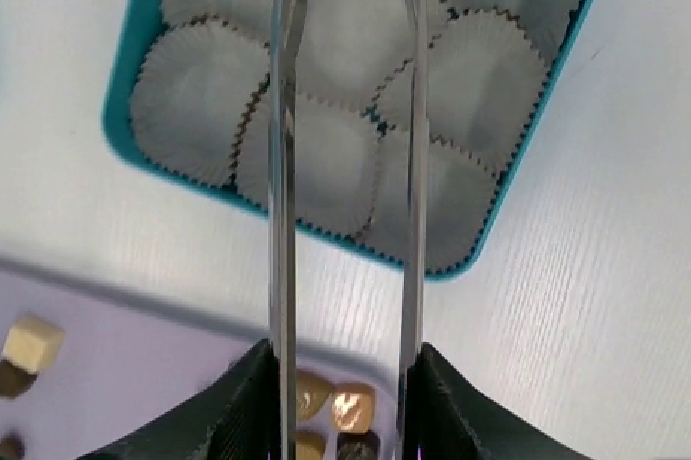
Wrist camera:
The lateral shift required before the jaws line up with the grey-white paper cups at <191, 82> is 8.4 cm left.
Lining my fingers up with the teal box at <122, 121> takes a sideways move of 10.9 cm left.
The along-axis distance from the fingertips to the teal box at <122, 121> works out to 15.4 cm.
